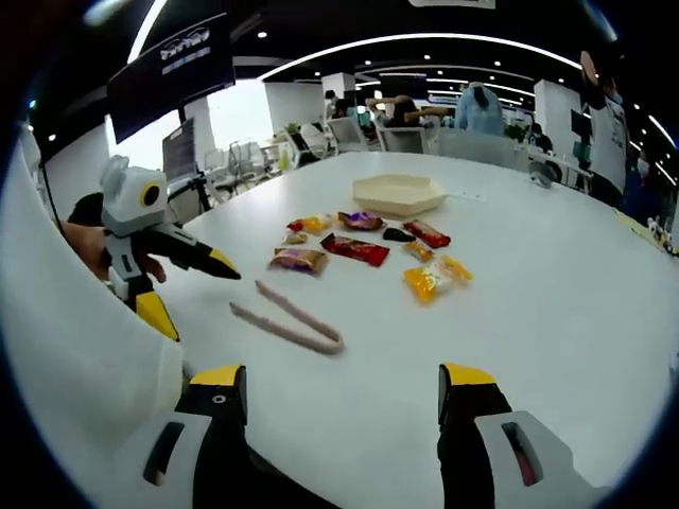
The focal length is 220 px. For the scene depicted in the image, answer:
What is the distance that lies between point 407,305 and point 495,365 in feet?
0.363

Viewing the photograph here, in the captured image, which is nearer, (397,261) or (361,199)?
(397,261)

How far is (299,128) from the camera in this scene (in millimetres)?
3258

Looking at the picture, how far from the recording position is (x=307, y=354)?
0.622ft

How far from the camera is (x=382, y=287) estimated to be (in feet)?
0.827

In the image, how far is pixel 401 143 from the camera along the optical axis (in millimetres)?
1768

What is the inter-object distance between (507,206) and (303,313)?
50.1cm

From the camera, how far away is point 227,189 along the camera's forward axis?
7.754 feet

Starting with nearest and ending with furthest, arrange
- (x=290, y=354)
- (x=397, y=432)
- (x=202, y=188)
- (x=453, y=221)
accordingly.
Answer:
(x=397, y=432) → (x=290, y=354) → (x=453, y=221) → (x=202, y=188)

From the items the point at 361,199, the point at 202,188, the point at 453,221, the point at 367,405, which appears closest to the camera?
the point at 367,405

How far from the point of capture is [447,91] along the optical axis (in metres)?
4.751

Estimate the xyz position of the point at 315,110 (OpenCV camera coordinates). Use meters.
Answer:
(-0.792, -4.281, 5.236)

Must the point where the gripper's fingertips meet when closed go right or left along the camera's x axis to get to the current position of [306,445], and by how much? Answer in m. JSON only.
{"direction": "left", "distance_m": 0.039}

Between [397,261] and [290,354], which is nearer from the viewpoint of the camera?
[290,354]

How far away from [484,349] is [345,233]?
0.269 metres

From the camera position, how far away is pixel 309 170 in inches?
33.29

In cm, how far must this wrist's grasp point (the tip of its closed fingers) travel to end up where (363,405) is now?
5.6

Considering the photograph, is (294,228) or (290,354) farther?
(294,228)

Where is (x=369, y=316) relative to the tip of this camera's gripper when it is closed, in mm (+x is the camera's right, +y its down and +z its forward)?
(15, -1, 92)

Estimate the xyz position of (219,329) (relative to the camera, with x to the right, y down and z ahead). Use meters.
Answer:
(-0.142, 0.076, 0.220)

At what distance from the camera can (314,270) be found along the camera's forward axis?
283 mm

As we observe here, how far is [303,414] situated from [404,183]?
1.713 feet

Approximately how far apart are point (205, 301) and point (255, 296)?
79 millimetres

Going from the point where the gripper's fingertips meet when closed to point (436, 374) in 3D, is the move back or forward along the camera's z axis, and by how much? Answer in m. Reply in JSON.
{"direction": "forward", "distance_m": 0.029}

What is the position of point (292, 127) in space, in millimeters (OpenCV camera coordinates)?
(-909, -2388, 3379)

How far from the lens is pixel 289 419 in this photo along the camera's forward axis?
0.139 meters

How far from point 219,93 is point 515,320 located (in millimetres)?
5676
